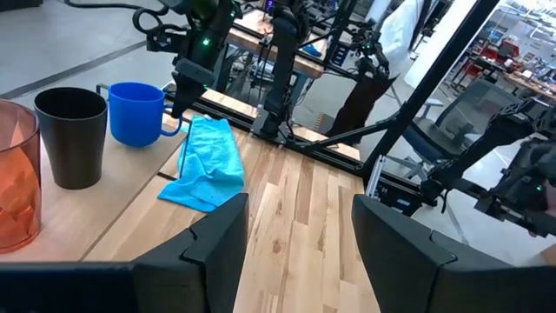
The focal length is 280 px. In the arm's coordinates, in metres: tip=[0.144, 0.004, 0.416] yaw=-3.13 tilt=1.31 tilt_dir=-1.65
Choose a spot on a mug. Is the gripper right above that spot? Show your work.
Mug: at (135, 113)
Going straight down, the gripper lands: below the image
Offset right in the image ≈ -0.188 m
Offset up in the image ≈ 0.330 m
Image right, in the arm's axes = (cos(yaw), sin(yaw)) = (cos(-3.13), sin(-3.13)) = (-1.000, -0.012)
Image up, in the arm's axes = (-sin(yaw), cos(yaw)) = (0.012, -1.000)
Move = offset right * image right + offset up * image up = -0.188 * (-1.000, -0.012) + 0.330 * (0.012, -1.000) = (0.192, -0.328) m
Goal = tip + move = (0.144, 0.004) + (0.192, -0.328) = (0.336, -0.324) m
Distance to move = sqrt(0.192^2 + (-0.328)^2) = 0.380 m
Lined up (within 0.02 m)? 0.380 >= 0.02, so no
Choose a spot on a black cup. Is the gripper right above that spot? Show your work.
Black cup: at (73, 135)
Going straight down, the gripper lands: below the image
Offset right in the image ≈ -0.217 m
Offset up in the image ≈ 0.215 m
Image right, in the arm's axes = (cos(yaw), sin(yaw)) = (cos(-3.13), sin(-3.13)) = (-1.000, -0.012)
Image up, in the arm's axes = (-sin(yaw), cos(yaw)) = (0.012, -1.000)
Move = offset right * image right + offset up * image up = -0.217 * (-1.000, -0.012) + 0.215 * (0.012, -1.000) = (0.220, -0.212) m
Goal = tip + move = (0.144, 0.004) + (0.220, -0.212) = (0.364, -0.208) m
Distance to move = sqrt(0.220^2 + (-0.212)^2) = 0.306 m
Lined up (within 0.02 m)? 0.306 >= 0.02, so no
